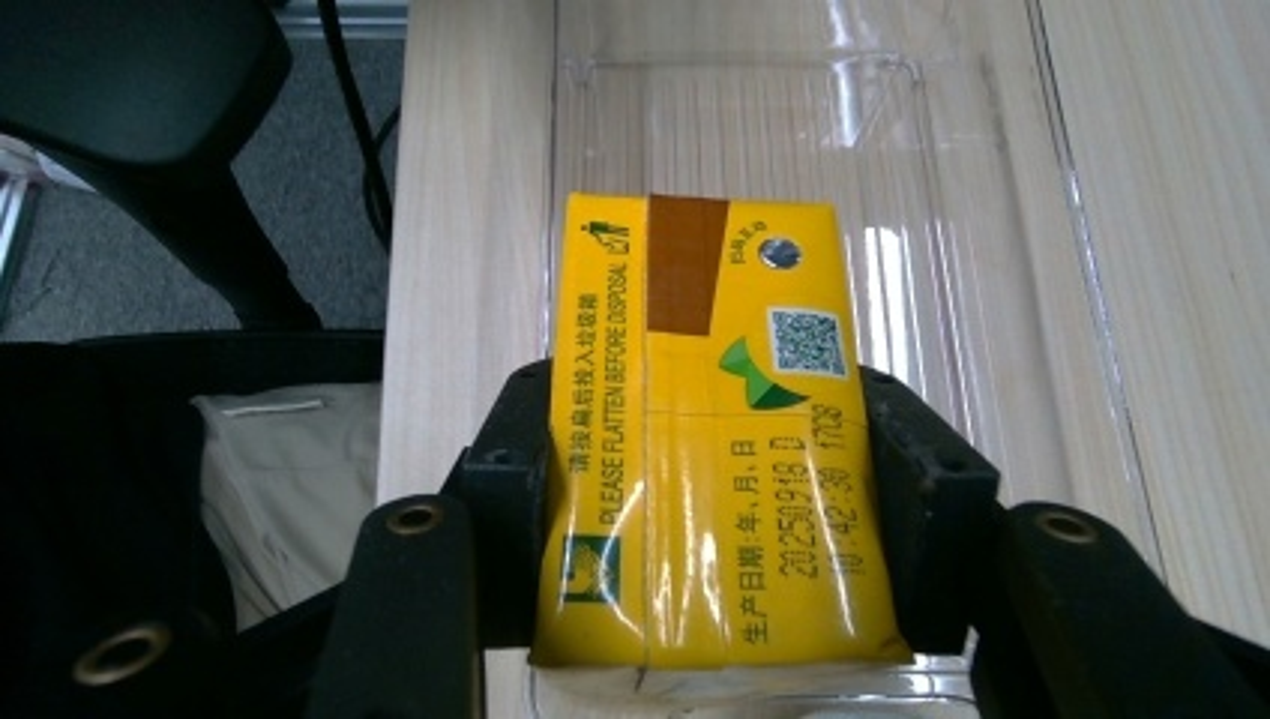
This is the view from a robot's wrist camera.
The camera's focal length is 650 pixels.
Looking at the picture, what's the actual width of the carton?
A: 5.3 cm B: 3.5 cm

B

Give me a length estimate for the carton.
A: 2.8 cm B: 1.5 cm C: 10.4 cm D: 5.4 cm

D

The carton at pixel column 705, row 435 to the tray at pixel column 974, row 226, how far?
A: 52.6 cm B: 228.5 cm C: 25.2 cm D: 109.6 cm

C

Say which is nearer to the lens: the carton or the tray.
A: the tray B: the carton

B

